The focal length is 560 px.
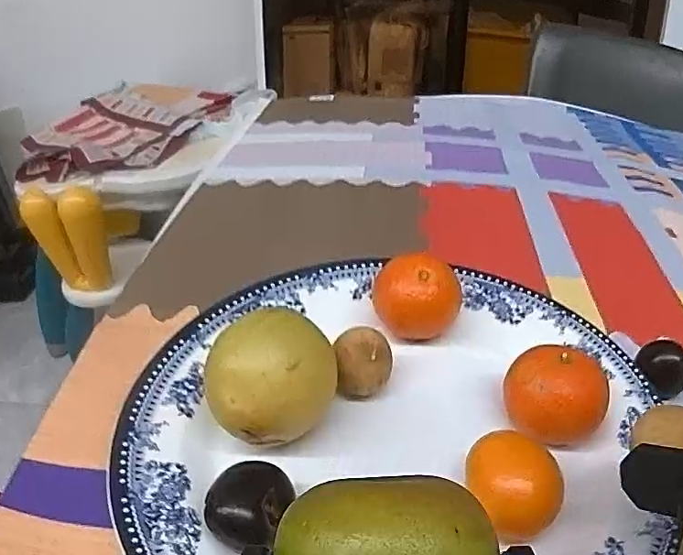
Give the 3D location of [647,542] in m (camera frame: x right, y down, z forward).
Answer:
(0.102, 0.083, 0.151)

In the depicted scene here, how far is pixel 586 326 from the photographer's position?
0.25 meters

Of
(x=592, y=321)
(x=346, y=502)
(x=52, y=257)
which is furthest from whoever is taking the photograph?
(x=52, y=257)

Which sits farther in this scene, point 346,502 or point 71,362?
point 71,362

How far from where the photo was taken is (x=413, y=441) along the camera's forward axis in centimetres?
20.6

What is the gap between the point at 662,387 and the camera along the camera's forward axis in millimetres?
220

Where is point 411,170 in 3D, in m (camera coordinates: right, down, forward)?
(0.053, -0.085, 0.437)

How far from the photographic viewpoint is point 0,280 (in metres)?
1.62

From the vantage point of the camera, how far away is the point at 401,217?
36.8 cm

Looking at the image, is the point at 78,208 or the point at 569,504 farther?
the point at 78,208

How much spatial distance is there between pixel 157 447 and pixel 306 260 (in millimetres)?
156

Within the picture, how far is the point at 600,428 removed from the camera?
20.1 cm

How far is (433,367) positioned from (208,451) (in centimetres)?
10.2

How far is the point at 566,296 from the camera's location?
0.29 m

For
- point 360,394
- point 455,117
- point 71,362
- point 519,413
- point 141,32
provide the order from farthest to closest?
point 141,32, point 71,362, point 455,117, point 360,394, point 519,413

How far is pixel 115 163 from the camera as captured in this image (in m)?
1.16

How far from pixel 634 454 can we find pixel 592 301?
0.17 m

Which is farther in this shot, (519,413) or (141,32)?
(141,32)

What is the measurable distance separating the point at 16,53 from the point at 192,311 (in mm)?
1746

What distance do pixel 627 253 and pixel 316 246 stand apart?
19.9 centimetres

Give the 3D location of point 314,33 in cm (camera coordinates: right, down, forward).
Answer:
(-7.1, -58.3, 124.6)

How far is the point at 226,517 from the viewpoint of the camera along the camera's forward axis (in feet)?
0.51

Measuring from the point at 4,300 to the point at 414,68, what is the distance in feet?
4.73
